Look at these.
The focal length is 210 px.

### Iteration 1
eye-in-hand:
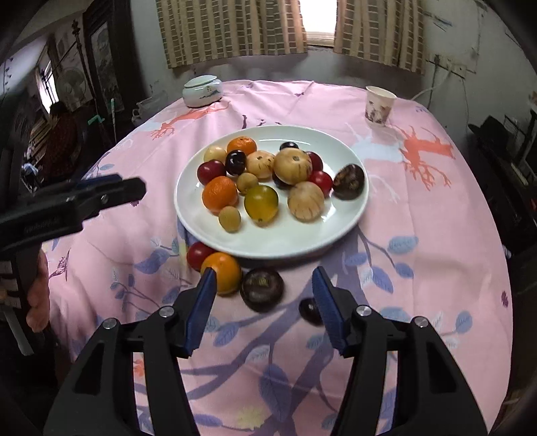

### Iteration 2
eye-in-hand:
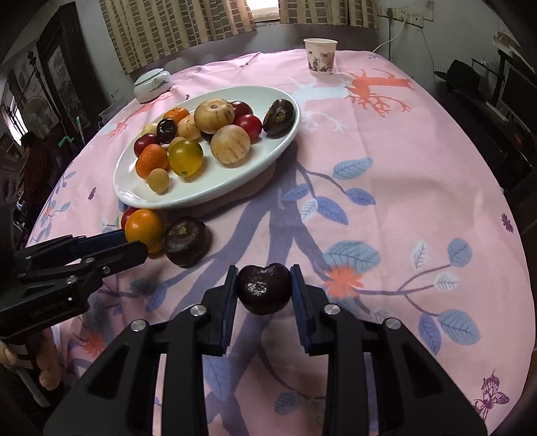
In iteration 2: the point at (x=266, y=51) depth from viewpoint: 85.8 centimetres
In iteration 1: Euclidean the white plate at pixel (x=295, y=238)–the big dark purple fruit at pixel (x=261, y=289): 7.2 centimetres
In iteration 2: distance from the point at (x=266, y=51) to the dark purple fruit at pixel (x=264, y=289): 122.6 centimetres
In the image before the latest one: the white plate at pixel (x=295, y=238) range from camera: 22.4 centimetres
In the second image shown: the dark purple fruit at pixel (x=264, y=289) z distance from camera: 10.7 centimetres
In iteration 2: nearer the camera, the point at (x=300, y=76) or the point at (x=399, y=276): the point at (x=399, y=276)
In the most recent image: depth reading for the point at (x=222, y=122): 20.0 centimetres
